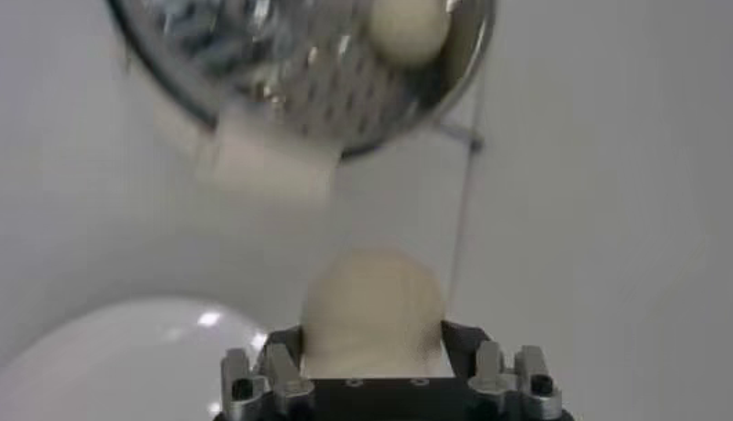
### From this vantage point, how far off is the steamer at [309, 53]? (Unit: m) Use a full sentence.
Measured from the camera, the steamer at [309, 53] is 0.375m away.

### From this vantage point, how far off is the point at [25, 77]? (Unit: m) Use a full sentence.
Measured from the camera, the point at [25, 77] is 0.401m away.

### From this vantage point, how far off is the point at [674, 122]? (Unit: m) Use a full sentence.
Measured from the camera, the point at [674, 122] is 0.459m away.

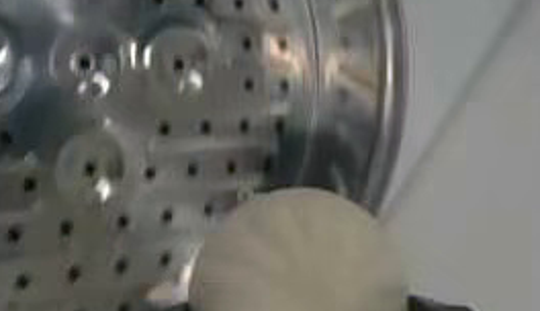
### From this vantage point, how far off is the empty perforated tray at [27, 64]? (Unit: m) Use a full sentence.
Measured from the camera, the empty perforated tray at [27, 64] is 0.319m away.

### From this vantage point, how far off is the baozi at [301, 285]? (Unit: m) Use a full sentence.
Measured from the camera, the baozi at [301, 285] is 0.240m away.

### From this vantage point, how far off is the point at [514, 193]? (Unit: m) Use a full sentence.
Measured from the camera, the point at [514, 193] is 0.562m away.

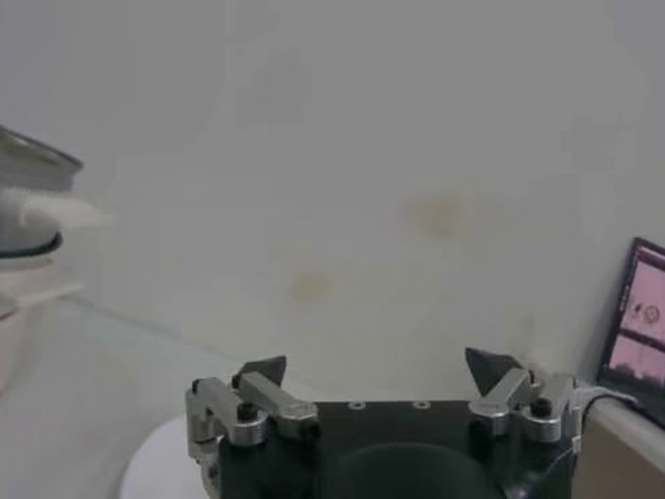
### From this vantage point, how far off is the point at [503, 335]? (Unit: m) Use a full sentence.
Measured from the camera, the point at [503, 335] is 0.731m away.

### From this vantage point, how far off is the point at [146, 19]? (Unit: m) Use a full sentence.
Measured from the camera, the point at [146, 19] is 0.657m away.

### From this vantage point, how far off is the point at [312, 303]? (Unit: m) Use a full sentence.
Measured from the camera, the point at [312, 303] is 0.694m away.

